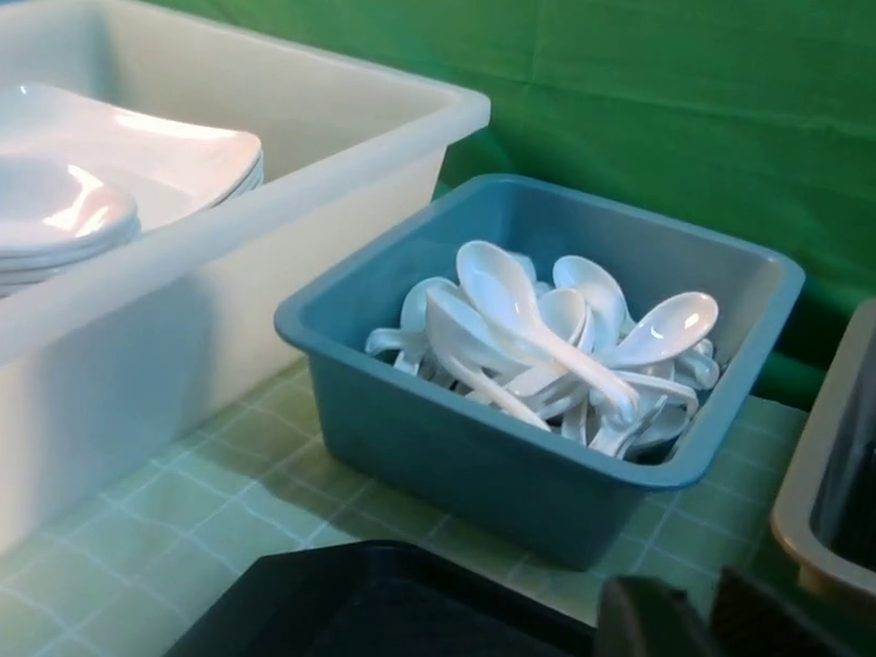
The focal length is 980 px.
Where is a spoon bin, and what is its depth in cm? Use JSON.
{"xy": [553, 494], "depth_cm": 44.6}
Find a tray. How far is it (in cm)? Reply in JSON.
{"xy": [365, 656], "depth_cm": 40.8}
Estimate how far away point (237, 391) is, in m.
0.552
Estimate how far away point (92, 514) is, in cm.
48.3
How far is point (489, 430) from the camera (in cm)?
42.7
